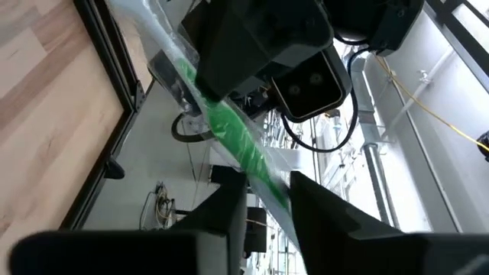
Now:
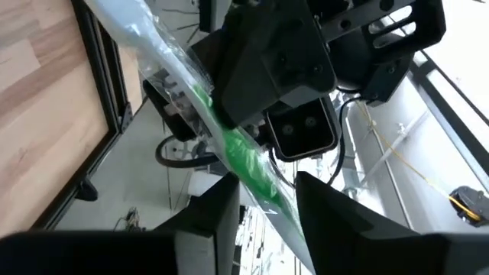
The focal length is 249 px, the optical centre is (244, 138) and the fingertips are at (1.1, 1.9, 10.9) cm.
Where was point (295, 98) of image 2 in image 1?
[290, 58]
